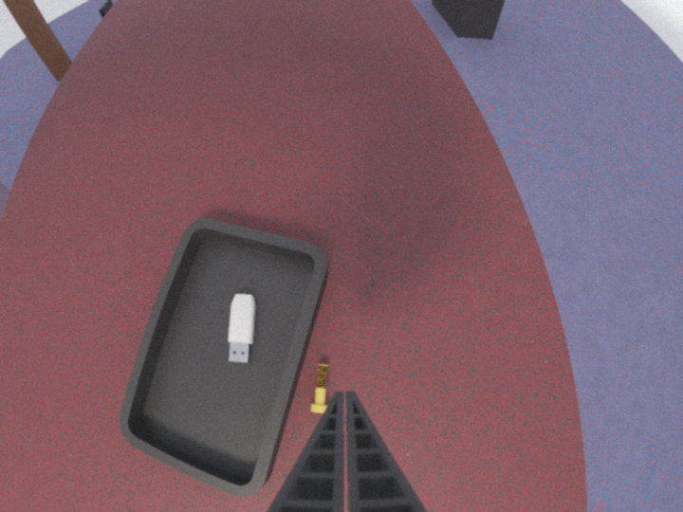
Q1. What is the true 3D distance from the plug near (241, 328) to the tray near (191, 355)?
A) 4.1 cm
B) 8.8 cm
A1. A

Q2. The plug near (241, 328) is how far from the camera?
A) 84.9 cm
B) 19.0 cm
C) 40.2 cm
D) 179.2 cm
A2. B

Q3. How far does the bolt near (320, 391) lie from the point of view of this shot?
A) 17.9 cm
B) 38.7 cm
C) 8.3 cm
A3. A

